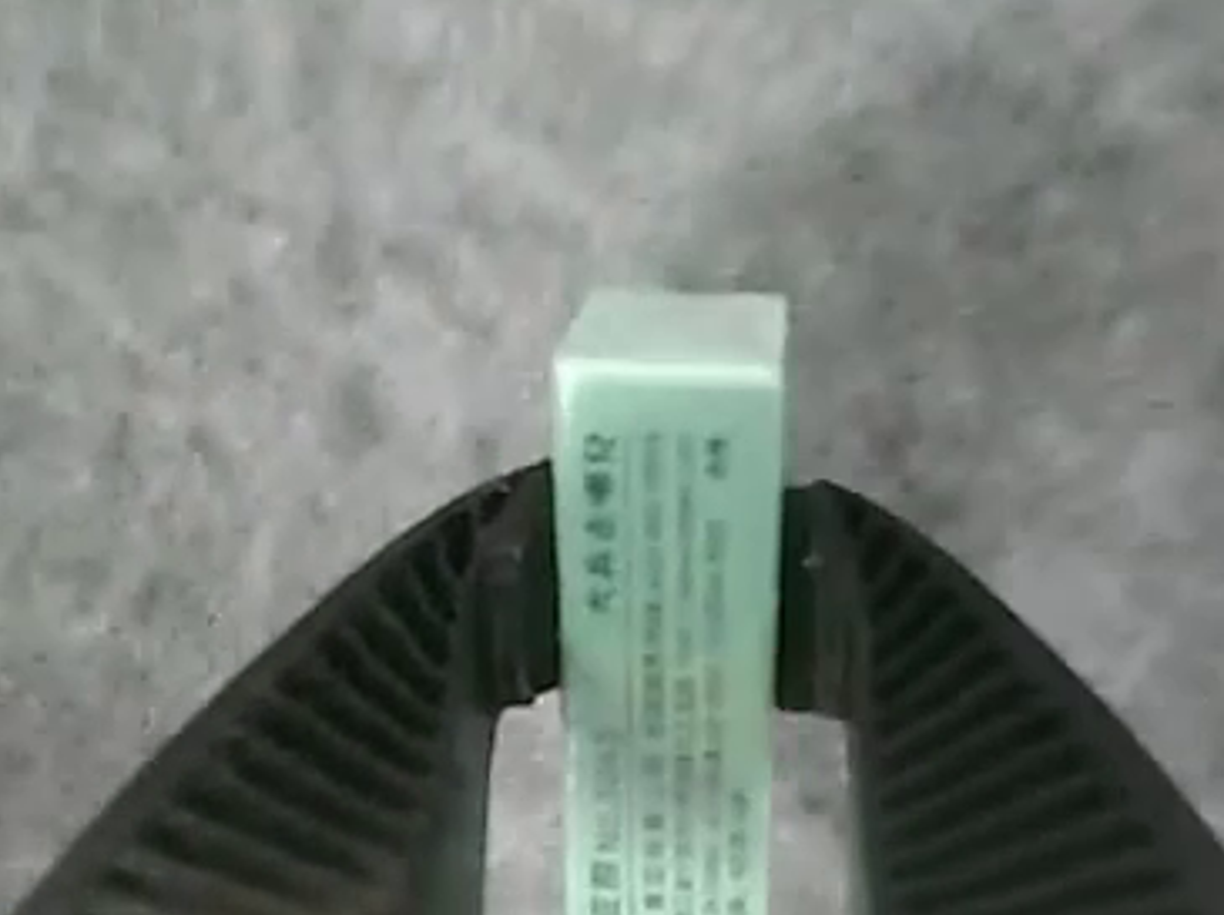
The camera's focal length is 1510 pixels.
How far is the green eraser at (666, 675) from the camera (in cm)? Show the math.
Physical size: about 1.7 cm
Endpoints: (564, 674), (772, 678)
Size in the image = sqrt((772 - 564)^2 + (678 - 674)^2) = 208 px
Depth = focal length * physical size / size in the image = 1510 * 1.7 / 208 = 12.3 cm
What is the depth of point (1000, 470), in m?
0.153
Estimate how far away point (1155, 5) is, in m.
0.140
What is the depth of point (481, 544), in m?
0.118
